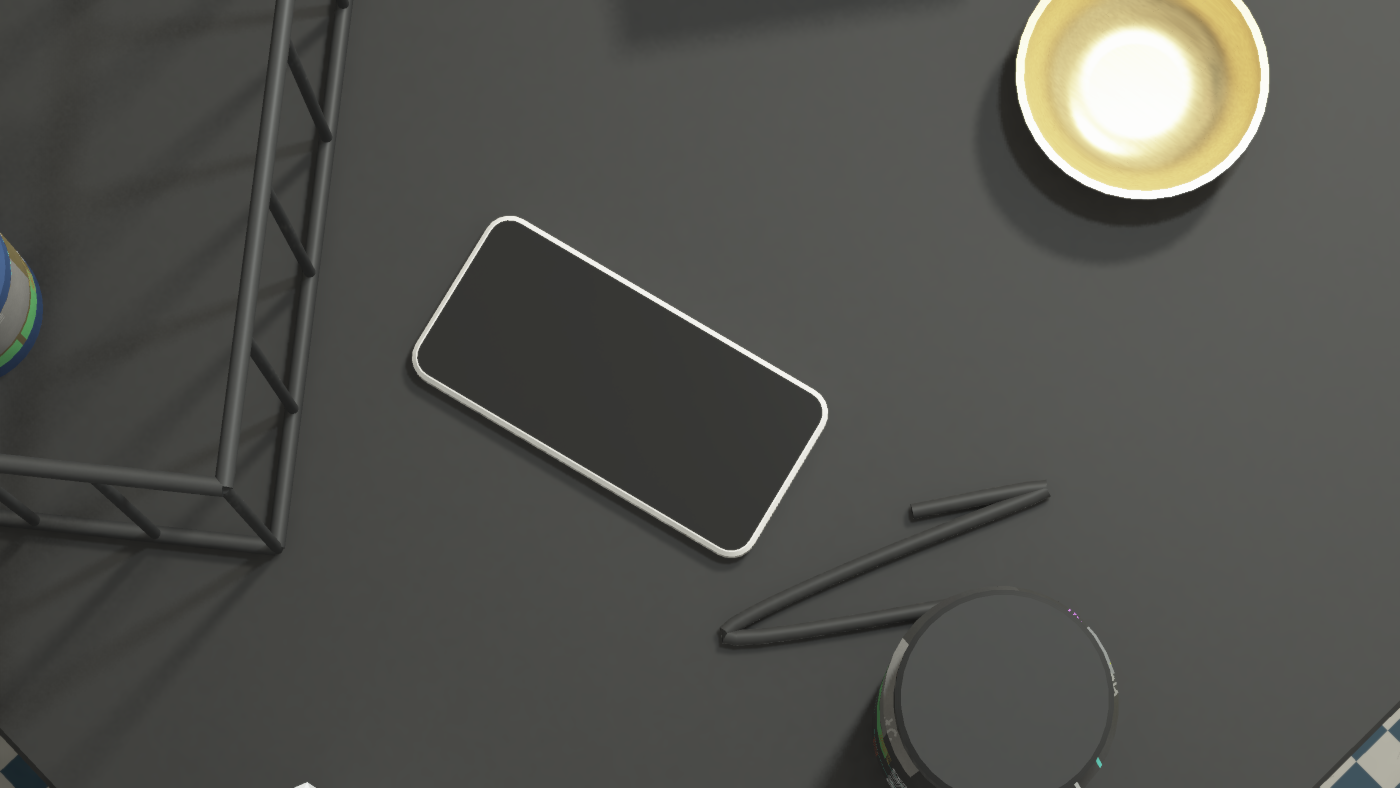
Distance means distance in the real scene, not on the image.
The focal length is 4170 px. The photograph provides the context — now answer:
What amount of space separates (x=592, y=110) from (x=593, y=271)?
0.210 feet

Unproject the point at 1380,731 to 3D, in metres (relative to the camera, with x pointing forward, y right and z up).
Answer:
(2.337, 0.381, -0.189)

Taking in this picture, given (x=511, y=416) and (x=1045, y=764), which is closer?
(x=1045, y=764)

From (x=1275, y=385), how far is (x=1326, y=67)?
12.4 cm

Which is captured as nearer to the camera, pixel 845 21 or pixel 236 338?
pixel 236 338

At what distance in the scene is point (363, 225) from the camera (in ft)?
5.16

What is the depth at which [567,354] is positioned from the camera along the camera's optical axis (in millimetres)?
1557

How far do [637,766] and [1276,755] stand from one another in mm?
236

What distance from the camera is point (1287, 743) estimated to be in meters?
1.54

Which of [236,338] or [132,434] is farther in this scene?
[132,434]

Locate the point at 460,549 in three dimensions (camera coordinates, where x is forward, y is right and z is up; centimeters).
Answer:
(155.4, -8.9, -5.8)

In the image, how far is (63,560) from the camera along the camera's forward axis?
1554mm

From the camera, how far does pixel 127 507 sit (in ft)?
4.81

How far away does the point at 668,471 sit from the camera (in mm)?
1549

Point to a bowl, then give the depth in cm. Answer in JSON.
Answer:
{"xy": [1142, 90], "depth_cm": 157.5}

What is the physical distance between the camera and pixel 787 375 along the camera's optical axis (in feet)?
5.11

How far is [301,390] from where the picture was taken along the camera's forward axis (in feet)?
5.11

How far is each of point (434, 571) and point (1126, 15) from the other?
1.098 feet
